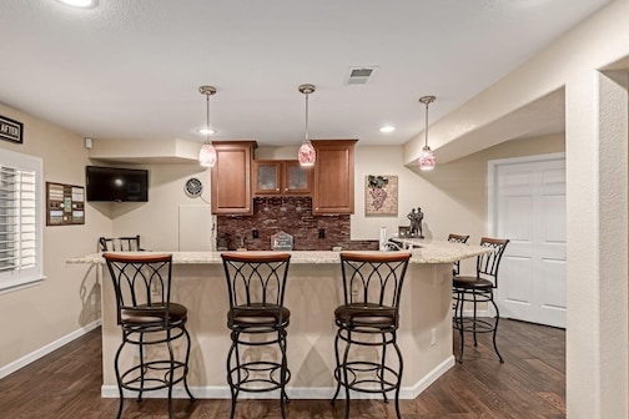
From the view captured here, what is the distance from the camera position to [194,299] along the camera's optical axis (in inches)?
107

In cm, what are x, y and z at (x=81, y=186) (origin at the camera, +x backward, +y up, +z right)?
(-419, 29, -294)

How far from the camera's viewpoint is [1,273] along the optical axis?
2.95 meters

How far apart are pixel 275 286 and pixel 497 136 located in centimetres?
248

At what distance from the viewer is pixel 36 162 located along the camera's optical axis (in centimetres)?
343

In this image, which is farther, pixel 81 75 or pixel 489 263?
pixel 489 263

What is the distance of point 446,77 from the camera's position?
107 inches

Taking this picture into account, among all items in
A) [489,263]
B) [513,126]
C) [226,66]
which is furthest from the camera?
[489,263]

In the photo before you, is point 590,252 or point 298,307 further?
point 298,307

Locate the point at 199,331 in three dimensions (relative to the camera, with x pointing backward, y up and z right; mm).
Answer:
(-2718, -981, -936)

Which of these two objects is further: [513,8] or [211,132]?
[211,132]

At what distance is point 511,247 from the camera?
488cm

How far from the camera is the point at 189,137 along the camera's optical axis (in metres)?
4.42

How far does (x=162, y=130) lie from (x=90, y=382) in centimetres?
272

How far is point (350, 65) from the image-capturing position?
8.00 ft

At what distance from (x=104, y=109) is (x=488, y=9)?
3.19 metres

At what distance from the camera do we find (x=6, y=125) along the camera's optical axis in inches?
119

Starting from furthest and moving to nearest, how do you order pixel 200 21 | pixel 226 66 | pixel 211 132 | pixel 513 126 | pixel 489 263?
pixel 489 263, pixel 211 132, pixel 513 126, pixel 226 66, pixel 200 21

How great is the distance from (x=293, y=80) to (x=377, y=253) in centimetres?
144

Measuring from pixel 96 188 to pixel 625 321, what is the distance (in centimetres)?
508

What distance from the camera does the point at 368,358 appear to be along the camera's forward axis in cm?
279

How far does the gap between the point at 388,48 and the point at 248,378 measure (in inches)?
101

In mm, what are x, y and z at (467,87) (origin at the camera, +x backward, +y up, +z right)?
(-2928, 976, 1216)
